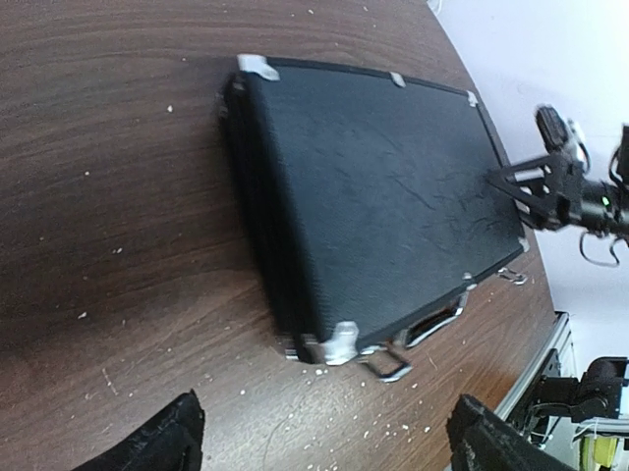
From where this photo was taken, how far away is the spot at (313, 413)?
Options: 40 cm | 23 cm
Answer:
23 cm
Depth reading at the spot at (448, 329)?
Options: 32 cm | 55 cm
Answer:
32 cm
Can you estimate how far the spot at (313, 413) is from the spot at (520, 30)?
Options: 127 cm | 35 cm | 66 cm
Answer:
66 cm
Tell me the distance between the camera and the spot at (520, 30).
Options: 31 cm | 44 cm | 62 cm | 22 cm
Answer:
44 cm
